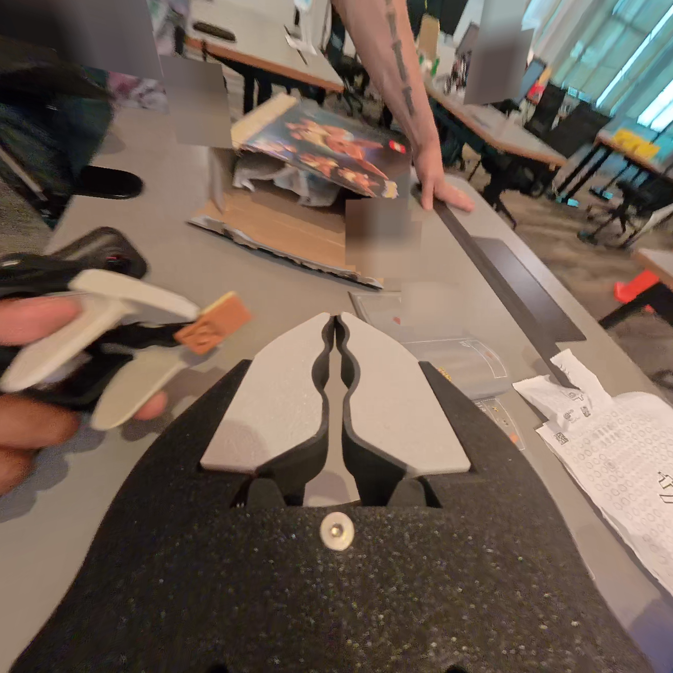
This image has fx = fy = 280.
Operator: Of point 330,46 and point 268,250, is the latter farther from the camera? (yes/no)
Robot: no
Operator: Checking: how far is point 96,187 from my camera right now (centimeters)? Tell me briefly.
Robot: The distance between the lens and point 96,187 is 33.9 cm.
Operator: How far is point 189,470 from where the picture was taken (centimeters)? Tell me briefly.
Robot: The camera depth at point 189,470 is 6.2 cm.
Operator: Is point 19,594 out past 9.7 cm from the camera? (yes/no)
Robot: yes
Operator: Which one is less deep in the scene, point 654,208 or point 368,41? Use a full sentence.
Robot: Of point 654,208 and point 368,41, the shallower in depth is point 368,41.
